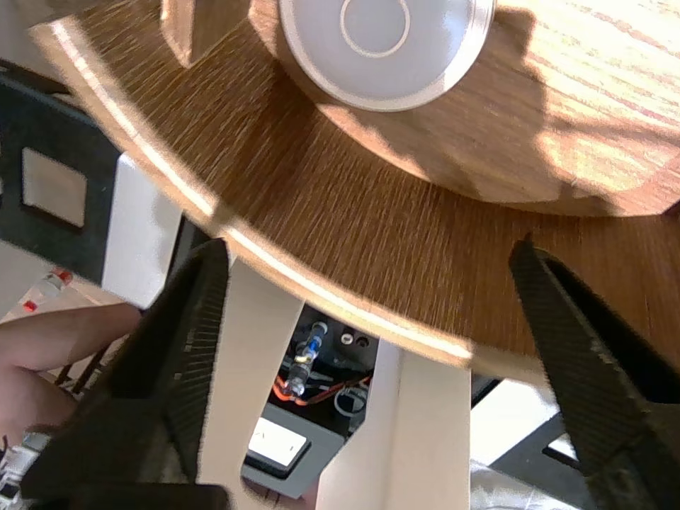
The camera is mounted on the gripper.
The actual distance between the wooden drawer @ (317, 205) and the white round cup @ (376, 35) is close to 82 mm.
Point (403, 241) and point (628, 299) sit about 109 mm from each other.
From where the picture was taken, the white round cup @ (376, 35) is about 167 mm away.
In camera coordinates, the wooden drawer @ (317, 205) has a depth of 221 mm.
